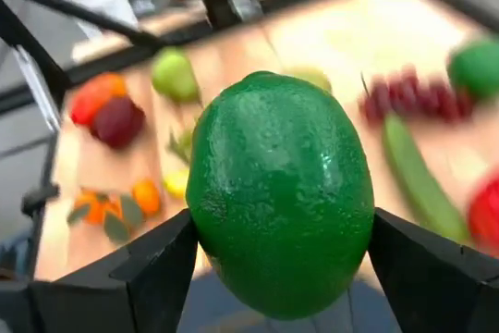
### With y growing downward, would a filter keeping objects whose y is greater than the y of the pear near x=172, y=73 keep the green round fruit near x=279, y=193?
Yes

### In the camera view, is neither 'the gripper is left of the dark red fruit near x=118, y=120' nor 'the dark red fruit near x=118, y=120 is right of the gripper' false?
No

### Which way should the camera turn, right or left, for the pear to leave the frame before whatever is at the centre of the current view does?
Right

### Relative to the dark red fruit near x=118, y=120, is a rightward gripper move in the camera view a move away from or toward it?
Away from

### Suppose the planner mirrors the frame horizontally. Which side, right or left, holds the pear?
Right

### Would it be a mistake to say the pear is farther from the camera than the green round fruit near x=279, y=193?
No

